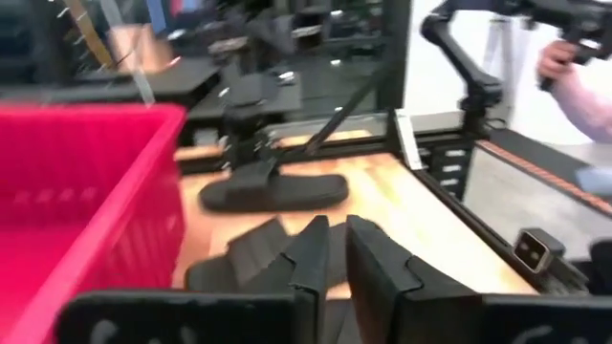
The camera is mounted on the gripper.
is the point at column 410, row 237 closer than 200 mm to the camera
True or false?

false

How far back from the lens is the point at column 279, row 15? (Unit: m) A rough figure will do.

approx. 0.45 m

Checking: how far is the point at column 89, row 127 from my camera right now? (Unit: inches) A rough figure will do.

approx. 19 in

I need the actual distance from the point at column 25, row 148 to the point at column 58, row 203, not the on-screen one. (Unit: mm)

approx. 103 mm

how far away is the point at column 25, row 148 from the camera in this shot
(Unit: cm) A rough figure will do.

approx. 49 cm

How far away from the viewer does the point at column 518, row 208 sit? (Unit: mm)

approx. 2503 mm

